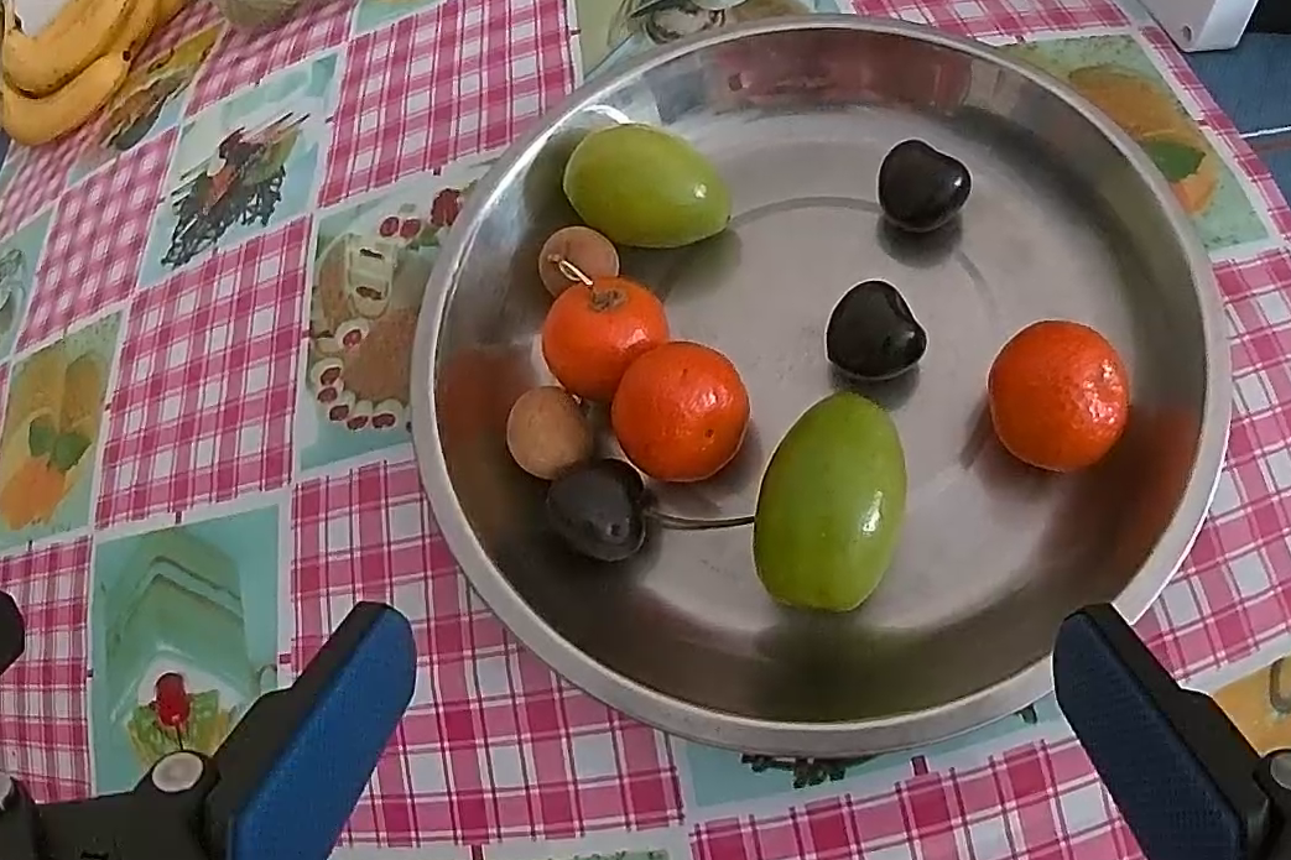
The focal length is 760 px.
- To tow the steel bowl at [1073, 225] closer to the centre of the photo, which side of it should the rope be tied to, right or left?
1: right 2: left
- 2
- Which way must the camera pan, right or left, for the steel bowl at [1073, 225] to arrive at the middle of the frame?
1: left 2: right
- 2
